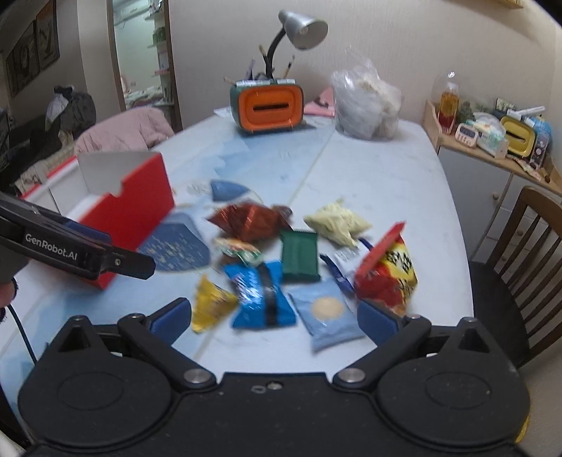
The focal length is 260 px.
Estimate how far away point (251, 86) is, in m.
0.589
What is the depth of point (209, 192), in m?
0.473
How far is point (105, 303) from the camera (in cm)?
28.6
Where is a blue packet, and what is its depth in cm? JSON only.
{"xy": [264, 307], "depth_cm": 25.8}
